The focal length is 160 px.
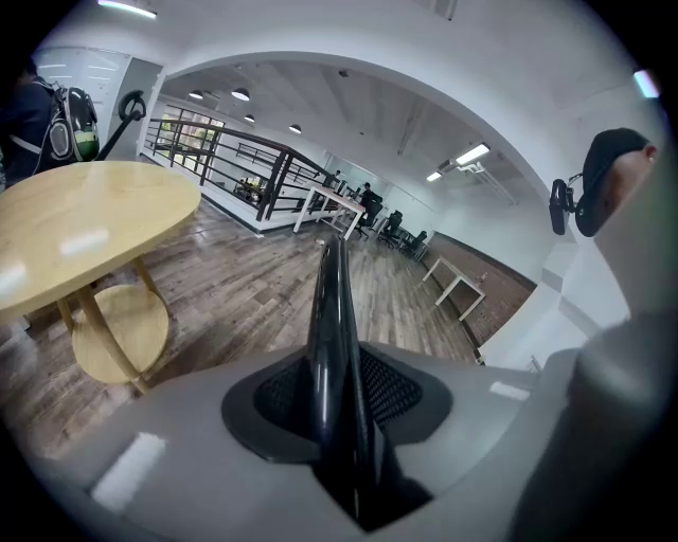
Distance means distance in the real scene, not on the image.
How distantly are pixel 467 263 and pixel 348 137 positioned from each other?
19.404 ft

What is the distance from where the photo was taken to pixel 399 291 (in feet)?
7.76

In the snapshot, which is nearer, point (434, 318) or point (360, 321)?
point (360, 321)

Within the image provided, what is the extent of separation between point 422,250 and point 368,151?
4.36m

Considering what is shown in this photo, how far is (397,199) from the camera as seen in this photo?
5.64 metres

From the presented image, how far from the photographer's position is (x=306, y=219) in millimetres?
2843

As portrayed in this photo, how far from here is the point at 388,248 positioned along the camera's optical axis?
4860 mm

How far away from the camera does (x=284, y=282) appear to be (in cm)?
129.3

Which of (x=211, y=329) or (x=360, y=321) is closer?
(x=211, y=329)

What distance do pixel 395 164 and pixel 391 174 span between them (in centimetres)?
41.5

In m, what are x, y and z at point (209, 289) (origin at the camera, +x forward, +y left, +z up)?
(0.862, 0.790, -0.143)

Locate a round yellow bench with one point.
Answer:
[73, 234]

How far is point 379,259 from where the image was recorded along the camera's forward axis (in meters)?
3.27

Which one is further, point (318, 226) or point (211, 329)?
point (318, 226)

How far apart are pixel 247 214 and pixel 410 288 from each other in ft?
9.30

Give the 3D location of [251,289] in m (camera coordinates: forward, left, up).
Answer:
(1.052, 0.578, -0.158)

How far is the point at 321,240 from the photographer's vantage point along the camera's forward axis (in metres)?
2.42

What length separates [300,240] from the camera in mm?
2123
